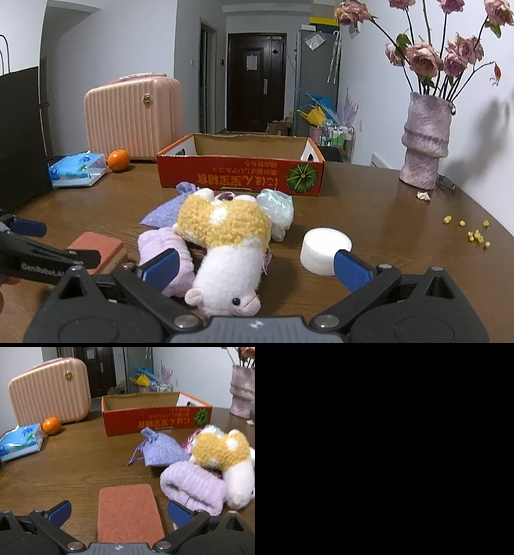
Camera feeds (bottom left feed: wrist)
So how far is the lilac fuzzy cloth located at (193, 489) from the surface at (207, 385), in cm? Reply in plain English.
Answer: 127.2cm or so.
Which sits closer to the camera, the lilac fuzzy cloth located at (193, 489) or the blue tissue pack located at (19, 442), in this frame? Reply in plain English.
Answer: It's the lilac fuzzy cloth.
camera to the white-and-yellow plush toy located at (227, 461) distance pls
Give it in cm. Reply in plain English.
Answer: The white-and-yellow plush toy located at (227, 461) sits about 18.3cm away.
